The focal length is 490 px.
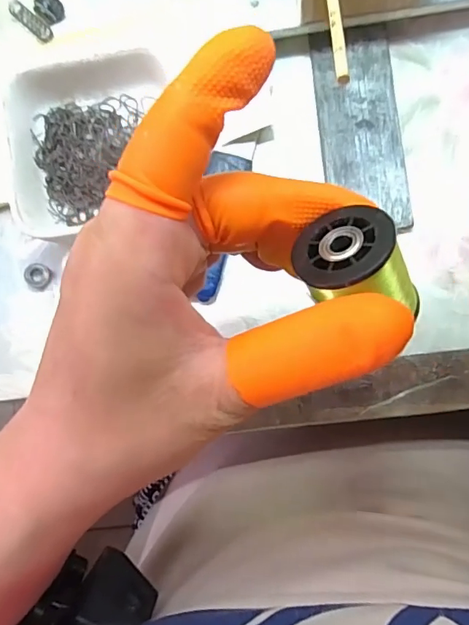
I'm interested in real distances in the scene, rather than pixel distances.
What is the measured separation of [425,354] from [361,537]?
3.42 inches

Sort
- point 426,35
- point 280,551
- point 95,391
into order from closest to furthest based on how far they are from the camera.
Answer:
point 95,391 → point 280,551 → point 426,35

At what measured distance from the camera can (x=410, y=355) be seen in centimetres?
22.4

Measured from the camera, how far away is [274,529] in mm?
229

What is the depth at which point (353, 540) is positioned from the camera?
0.21 meters

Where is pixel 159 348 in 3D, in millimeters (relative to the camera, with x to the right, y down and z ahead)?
(-18, 9, 119)

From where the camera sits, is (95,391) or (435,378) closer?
(95,391)

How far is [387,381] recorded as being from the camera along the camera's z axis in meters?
0.22

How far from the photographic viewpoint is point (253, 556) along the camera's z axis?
221mm

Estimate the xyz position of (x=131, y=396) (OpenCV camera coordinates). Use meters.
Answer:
(-0.025, 0.020, 0.119)

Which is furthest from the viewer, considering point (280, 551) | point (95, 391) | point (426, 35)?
point (426, 35)

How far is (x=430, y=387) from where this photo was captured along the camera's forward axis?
22.1 cm

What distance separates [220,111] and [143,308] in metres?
0.05

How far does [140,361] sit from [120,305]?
0.01 metres

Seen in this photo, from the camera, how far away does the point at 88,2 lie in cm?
26.1

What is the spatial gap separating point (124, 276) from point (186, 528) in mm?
200

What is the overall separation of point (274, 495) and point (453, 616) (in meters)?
0.10

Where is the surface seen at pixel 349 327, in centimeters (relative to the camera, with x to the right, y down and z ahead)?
(2.7, 0.3, 11.3)

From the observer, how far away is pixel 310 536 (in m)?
0.22

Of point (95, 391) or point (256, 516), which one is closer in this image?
point (95, 391)

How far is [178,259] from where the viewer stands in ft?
0.39
